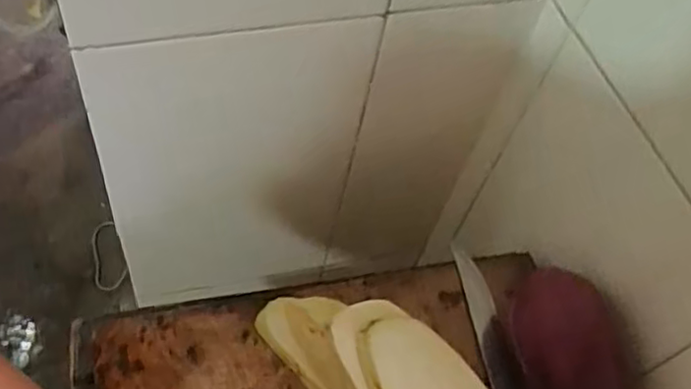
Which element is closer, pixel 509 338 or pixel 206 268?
pixel 509 338

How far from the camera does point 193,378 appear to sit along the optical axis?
495mm

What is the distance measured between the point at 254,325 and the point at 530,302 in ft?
0.73

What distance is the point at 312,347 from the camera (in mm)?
501

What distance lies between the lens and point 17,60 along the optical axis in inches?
67.90

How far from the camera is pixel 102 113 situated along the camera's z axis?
54.9cm

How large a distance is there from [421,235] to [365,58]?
1.228 feet

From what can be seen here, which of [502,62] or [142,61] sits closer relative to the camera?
[142,61]

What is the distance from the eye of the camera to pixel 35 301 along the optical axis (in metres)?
1.37

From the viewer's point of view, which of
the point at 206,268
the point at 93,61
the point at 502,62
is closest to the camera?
the point at 93,61

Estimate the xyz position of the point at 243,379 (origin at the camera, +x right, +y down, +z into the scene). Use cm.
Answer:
(-8.3, 15.0, 50.2)

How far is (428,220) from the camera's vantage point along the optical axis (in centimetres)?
88.0

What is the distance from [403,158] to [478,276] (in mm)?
216

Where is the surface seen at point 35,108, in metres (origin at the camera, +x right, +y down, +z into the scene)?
(-0.880, -0.245, 1.762)

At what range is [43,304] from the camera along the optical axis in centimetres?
136.9

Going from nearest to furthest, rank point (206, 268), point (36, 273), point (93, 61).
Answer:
point (93, 61) → point (206, 268) → point (36, 273)

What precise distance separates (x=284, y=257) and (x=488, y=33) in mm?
336

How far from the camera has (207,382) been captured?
498 millimetres

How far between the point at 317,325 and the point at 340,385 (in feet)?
0.17

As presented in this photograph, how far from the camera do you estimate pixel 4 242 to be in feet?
4.54

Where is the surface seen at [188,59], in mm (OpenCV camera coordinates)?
(-129, -108, 522)

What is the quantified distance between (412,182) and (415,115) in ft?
0.41

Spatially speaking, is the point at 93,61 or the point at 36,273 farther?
the point at 36,273
